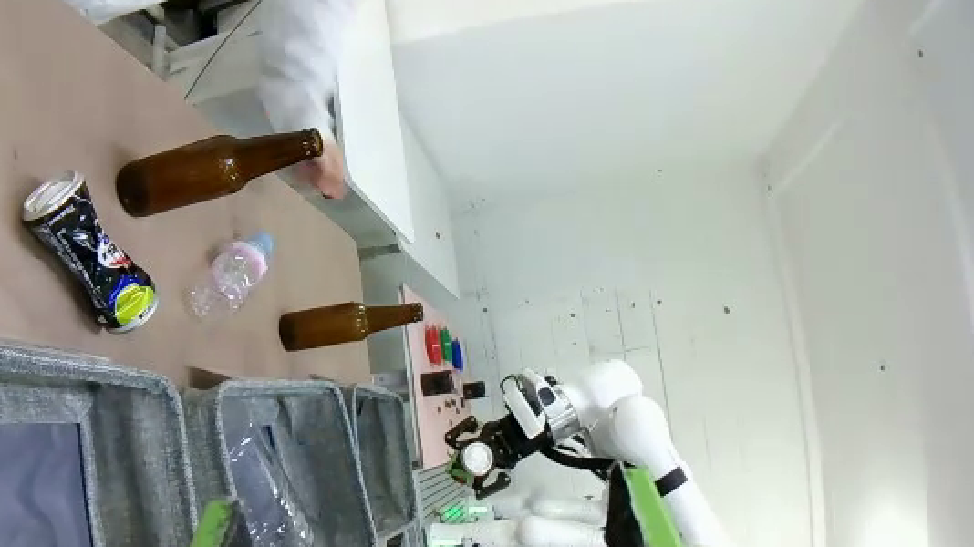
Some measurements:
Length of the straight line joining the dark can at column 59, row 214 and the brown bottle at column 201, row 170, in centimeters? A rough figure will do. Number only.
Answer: 15
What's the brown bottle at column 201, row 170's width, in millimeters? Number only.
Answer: 51
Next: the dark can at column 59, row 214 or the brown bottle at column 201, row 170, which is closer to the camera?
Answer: dark can
